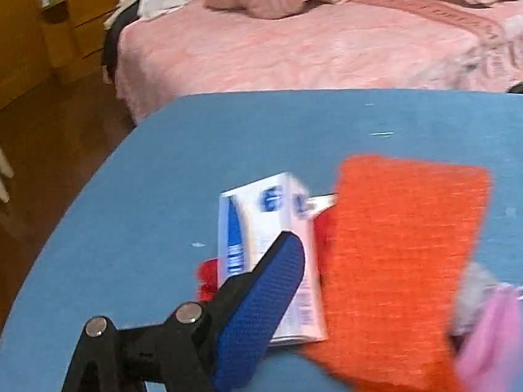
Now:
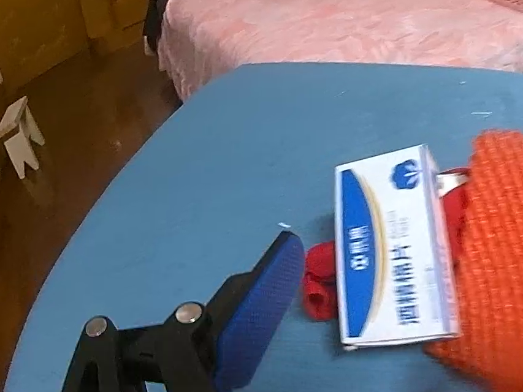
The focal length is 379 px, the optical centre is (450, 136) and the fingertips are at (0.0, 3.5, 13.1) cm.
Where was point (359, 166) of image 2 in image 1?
[238, 192]
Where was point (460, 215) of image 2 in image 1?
[326, 233]
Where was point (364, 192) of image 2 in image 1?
[239, 215]
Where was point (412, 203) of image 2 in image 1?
[274, 223]
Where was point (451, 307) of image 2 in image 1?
[307, 314]
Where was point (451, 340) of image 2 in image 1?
[312, 343]
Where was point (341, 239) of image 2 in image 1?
[222, 255]
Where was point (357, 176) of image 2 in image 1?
[235, 202]
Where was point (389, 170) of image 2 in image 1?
[257, 196]
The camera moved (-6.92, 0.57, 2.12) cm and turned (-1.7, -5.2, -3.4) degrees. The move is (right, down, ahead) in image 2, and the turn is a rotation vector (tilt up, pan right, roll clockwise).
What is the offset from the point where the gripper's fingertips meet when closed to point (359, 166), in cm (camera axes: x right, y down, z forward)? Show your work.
In image 1: (238, 192)
Lens distortion: too large to triangulate
Depth ~ 21.3 cm
Right of the camera = (x - centre x) * depth / focal length = (359 - 450) * 21.3 / 379 = -5.1 cm
Down from the camera = (y - centre y) * depth / focal length = (166 - 136) * 21.3 / 379 = 1.7 cm
Offset = (right, down, depth) - fingertips = (-5.1, 1.7, 21.3) - (0.0, 3.5, 13.1) = (-5.1, -1.8, 8.2) cm
Between the fingers? no
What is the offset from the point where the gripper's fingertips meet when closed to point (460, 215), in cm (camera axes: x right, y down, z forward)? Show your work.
In image 1: (326, 233)
Lens distortion: too large to triangulate
Depth ~ 22.5 cm
Right of the camera = (x - centre x) * depth / focal length = (460 - 450) * 22.5 / 379 = 0.6 cm
Down from the camera = (y - centre y) * depth / focal length = (215 - 136) * 22.5 / 379 = 4.7 cm
Offset = (right, down, depth) - fingertips = (0.6, 4.7, 22.5) - (0.0, 3.5, 13.1) = (0.6, 1.2, 9.4) cm
Between the fingers? no
